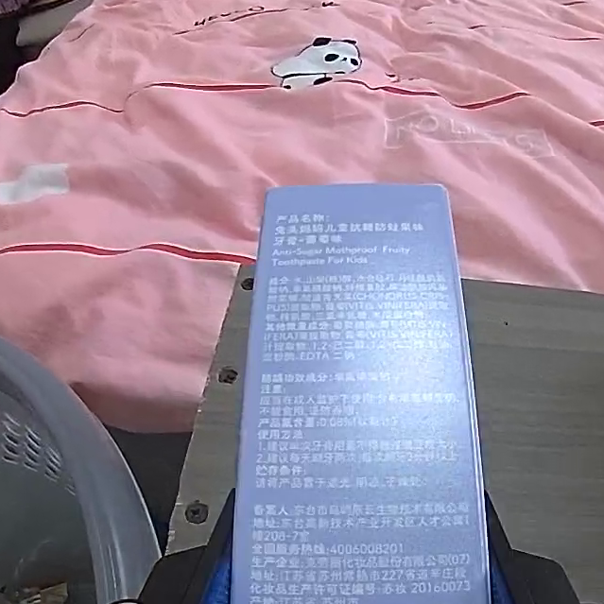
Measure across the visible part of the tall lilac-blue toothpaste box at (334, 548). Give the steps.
True size ≈ 4.2 cm
Edge pixels: (233, 548), (486, 548)
Size in pixels = 486 − 233 = 253 px
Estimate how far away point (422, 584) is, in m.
0.090
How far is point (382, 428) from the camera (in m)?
0.103
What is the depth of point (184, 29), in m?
0.623
